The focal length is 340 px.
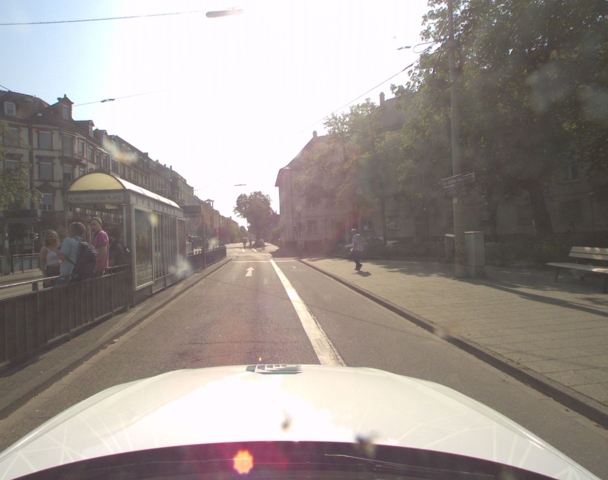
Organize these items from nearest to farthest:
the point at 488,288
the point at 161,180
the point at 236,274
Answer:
the point at 488,288, the point at 236,274, the point at 161,180

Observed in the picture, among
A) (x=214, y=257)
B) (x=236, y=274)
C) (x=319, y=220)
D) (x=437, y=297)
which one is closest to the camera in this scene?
(x=437, y=297)

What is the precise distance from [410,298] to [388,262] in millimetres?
8825

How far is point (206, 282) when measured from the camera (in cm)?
1215

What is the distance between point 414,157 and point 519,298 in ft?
32.8

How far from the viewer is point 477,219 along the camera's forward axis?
34251 millimetres

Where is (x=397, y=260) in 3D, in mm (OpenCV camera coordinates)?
(4615, 1015, 17548)

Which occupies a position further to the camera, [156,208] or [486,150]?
[486,150]

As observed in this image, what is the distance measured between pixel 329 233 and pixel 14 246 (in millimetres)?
35965

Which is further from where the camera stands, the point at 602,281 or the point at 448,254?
the point at 448,254

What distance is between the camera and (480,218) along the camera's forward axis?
34074mm

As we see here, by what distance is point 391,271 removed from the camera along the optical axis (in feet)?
43.7

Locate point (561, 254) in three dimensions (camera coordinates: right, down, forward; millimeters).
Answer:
(8171, 446, 11807)

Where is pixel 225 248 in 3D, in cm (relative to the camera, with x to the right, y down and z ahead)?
(-641, 66, 2666)

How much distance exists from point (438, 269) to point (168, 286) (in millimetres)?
9387

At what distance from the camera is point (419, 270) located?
1296cm

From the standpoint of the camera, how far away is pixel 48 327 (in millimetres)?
4104

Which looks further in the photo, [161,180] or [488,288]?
[161,180]

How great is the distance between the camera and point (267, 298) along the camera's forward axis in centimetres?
866

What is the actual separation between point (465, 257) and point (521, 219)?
25.6 metres

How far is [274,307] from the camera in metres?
7.59

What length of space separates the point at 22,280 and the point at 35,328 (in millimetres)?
13503

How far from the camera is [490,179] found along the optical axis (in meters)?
17.7
